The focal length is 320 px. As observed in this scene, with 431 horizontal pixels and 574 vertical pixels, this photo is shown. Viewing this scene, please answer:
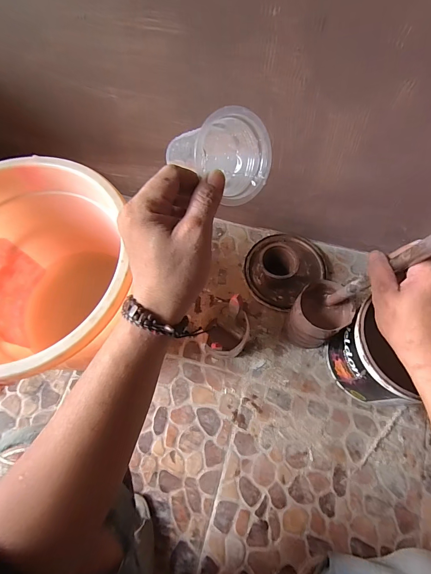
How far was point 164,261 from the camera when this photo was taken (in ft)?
0.710

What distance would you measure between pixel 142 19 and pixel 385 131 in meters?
0.360

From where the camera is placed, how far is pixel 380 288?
30.7 centimetres

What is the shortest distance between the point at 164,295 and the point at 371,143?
0.432 metres

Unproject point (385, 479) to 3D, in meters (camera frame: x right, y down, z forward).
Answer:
(0.297, 0.337, 0.556)

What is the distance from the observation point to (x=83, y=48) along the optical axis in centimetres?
53.3

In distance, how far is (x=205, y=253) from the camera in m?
0.223

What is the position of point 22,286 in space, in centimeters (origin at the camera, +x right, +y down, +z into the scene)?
(-38.0, 0.0, 62.9)

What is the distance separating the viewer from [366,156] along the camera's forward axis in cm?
50.4

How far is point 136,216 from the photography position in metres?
0.218

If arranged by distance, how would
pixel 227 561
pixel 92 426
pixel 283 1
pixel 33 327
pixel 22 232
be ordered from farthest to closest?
1. pixel 33 327
2. pixel 22 232
3. pixel 227 561
4. pixel 283 1
5. pixel 92 426

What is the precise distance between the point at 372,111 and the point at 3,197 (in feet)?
1.856

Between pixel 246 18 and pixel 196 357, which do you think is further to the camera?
pixel 196 357

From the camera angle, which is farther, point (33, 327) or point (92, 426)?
point (33, 327)

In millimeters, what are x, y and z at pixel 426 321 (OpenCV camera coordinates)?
(179, 29, 270)

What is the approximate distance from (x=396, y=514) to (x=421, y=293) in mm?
483

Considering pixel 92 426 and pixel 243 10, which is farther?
pixel 243 10

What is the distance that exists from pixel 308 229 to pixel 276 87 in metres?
0.334

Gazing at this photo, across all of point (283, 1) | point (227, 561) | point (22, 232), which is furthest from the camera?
point (22, 232)

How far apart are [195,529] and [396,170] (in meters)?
0.684

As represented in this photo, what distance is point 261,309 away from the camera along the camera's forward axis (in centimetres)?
67.0

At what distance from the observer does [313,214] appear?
652 millimetres

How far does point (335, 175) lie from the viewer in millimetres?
554
